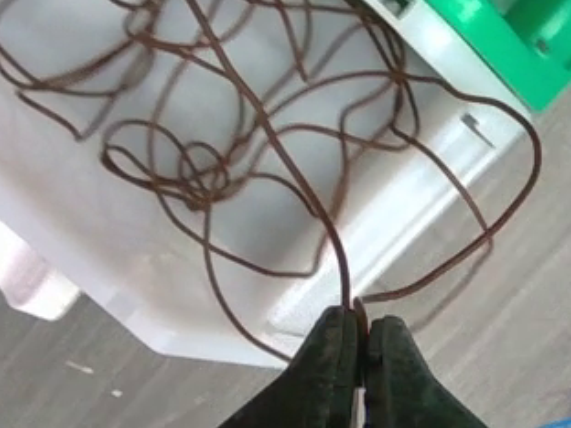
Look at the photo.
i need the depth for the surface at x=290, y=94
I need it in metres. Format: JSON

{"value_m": 0.279}

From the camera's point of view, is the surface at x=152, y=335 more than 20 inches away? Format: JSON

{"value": false}

